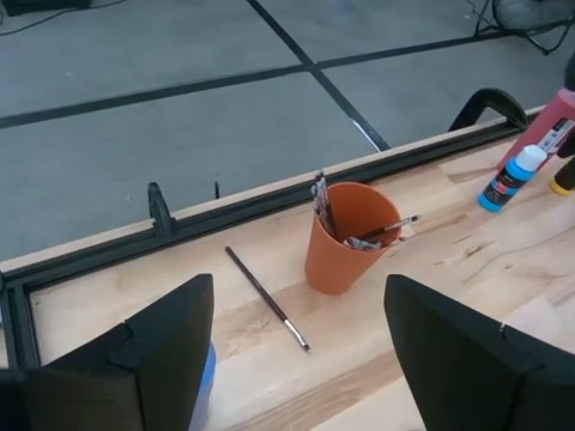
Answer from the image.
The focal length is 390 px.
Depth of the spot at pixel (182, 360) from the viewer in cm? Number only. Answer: 7.4
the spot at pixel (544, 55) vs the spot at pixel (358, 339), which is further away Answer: spot at pixel (544, 55)
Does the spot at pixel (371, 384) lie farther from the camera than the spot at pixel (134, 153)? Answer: No
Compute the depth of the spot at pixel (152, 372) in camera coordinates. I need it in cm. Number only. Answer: 6.0
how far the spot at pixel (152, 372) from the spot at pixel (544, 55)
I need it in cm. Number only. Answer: 371.4
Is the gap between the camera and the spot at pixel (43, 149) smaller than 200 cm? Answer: Yes
